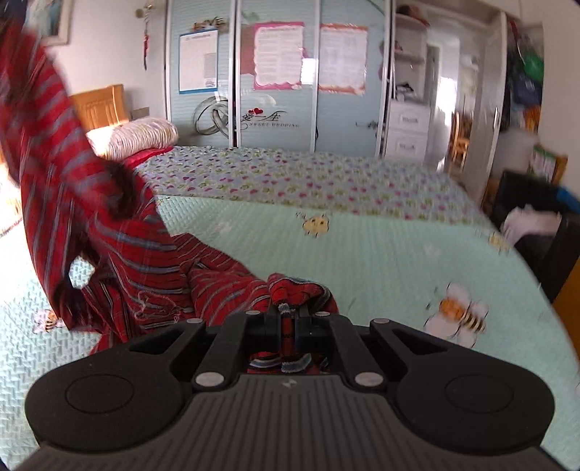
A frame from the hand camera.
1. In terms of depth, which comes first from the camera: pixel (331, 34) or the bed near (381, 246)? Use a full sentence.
Measured from the camera, the closer of pixel (331, 34) and the bed near (381, 246) is the bed near (381, 246).
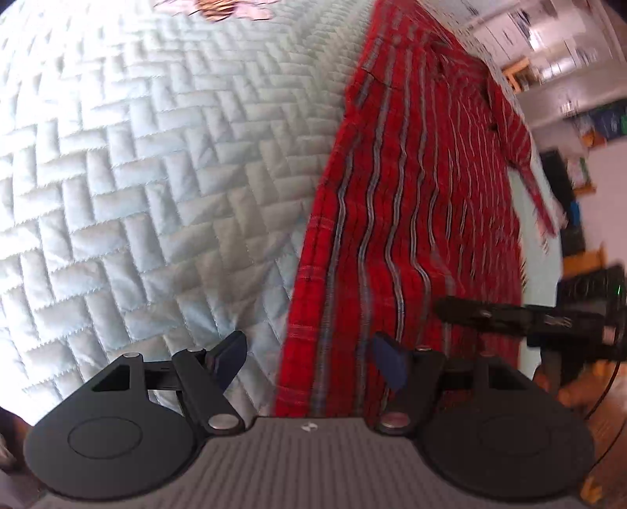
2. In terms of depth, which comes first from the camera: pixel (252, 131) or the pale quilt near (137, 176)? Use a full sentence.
Measured from the camera, the closer of pixel (252, 131) and the pale quilt near (137, 176) is the pale quilt near (137, 176).
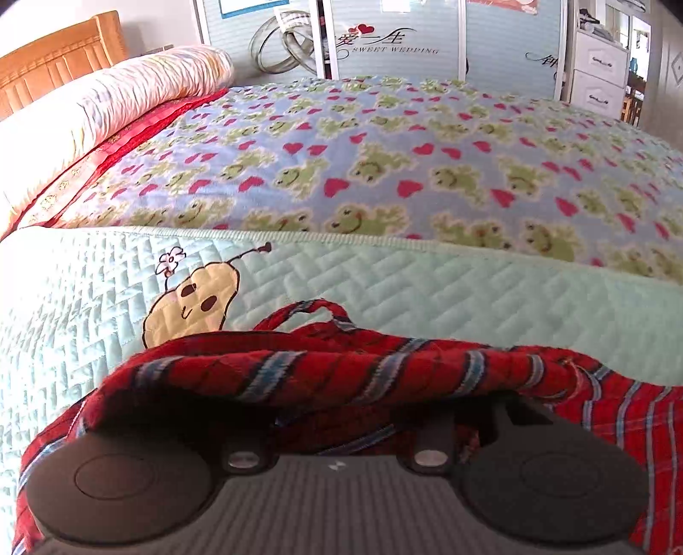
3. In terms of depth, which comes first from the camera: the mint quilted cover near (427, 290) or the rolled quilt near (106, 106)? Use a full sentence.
Measured from the camera, the closer of the mint quilted cover near (427, 290) and the rolled quilt near (106, 106) is the mint quilted cover.
